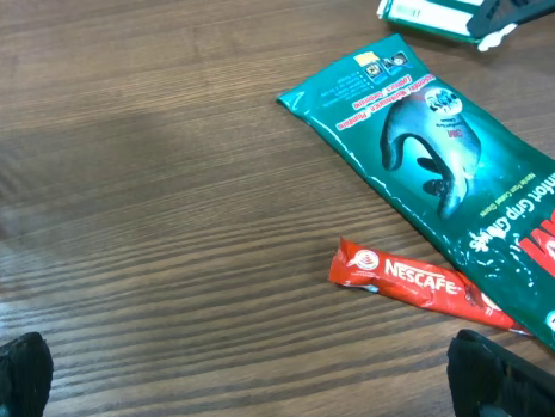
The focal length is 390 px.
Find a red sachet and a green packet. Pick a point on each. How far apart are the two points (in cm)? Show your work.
Red sachet: pixel (432, 287), depth ≈ 24.4 cm
Green packet: pixel (528, 227), depth ≈ 26.3 cm
Offset in the image plane ≈ 8.4 cm
Depth offset = 26.3 − 24.4 = 1.9 cm
Distance = √(offset in the image plane² + depth offset²) = √(8.4² + 1.9²) = 8.6 cm
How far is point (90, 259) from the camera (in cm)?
25.6
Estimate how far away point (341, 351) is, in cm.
23.1
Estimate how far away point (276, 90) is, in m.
0.34
